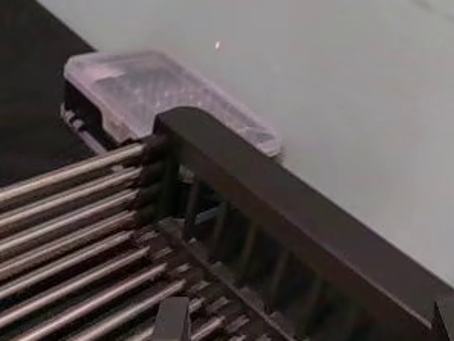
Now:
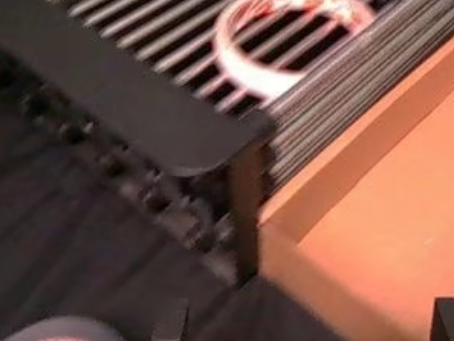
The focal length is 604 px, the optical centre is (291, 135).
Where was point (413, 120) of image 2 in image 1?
out of view
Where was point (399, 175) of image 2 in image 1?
out of view
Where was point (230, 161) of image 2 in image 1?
out of view
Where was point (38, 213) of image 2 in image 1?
out of view
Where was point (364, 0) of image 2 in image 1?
out of view
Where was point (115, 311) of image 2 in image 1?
out of view
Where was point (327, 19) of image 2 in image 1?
out of view
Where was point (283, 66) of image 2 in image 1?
out of view
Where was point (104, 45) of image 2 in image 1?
out of view
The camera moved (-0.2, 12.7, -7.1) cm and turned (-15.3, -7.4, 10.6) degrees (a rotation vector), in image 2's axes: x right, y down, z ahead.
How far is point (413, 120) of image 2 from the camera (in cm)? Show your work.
In image 1: out of view, so can't triangulate
Depth: about 31.5 cm
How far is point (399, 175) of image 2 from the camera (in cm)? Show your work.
In image 1: out of view, so can't triangulate
Depth: about 30.1 cm
